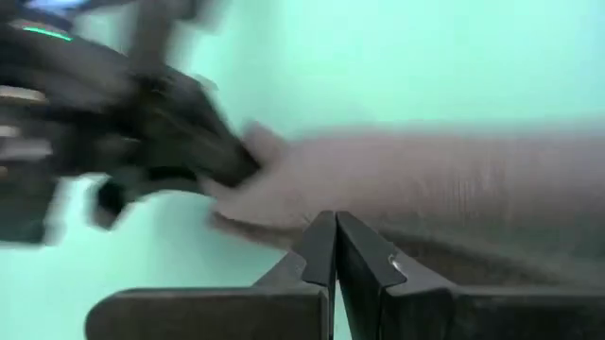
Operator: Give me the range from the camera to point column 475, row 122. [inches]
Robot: 7.4 in from the camera.
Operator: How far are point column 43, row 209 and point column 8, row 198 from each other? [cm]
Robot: roughly 1.2 cm
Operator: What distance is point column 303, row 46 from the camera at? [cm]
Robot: The camera is 28.9 cm from point column 303, row 46.
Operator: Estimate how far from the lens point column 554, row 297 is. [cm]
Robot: Point column 554, row 297 sits about 3.5 cm away.
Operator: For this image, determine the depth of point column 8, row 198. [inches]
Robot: Roughly 5.0 in.
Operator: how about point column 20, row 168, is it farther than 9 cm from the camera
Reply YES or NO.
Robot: YES.
